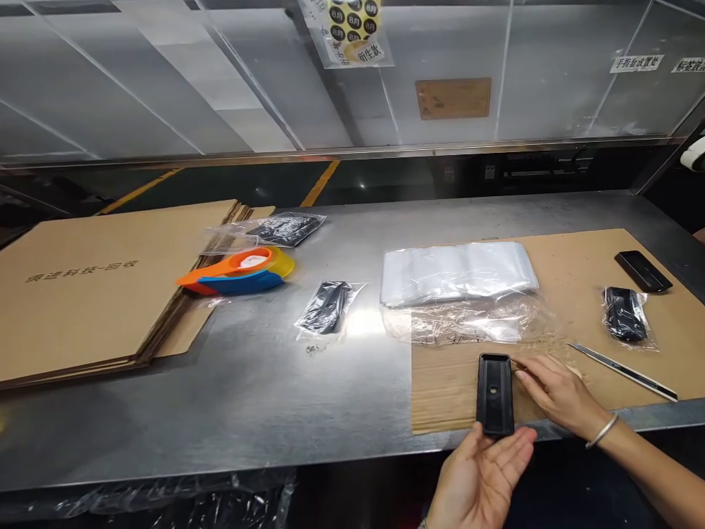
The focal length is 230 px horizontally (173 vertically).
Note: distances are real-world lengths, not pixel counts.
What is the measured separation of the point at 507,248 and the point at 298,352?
0.47 m

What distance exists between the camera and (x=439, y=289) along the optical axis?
0.41m

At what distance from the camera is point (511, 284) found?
35.7 cm

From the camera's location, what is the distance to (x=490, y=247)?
1.415 ft

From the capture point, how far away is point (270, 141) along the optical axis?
0.62 metres

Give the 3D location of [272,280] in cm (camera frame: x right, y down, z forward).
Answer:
(-14.5, 4.4, 59.8)

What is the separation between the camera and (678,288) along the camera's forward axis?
23.4 centimetres

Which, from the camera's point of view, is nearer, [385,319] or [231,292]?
[385,319]

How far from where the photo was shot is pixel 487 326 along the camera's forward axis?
0.35m

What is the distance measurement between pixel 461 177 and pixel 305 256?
64.9 cm

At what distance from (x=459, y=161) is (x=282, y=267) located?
718 mm

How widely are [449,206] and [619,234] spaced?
0.45 m

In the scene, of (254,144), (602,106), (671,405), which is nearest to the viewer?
(671,405)

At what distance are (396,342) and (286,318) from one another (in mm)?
229

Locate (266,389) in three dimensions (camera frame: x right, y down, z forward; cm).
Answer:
(-11.6, 25.5, 45.3)

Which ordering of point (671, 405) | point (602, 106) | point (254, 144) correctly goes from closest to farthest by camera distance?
point (671, 405), point (602, 106), point (254, 144)

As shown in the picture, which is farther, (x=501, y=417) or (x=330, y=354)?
(x=330, y=354)

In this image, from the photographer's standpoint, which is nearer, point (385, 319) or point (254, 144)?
point (385, 319)

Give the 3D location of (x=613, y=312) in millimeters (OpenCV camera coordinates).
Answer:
(419, 113, 257)

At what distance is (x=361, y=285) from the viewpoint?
0.51 meters

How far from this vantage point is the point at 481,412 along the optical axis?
27.7 cm

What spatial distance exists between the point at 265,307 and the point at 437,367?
37.9cm

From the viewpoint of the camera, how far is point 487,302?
38.0 cm
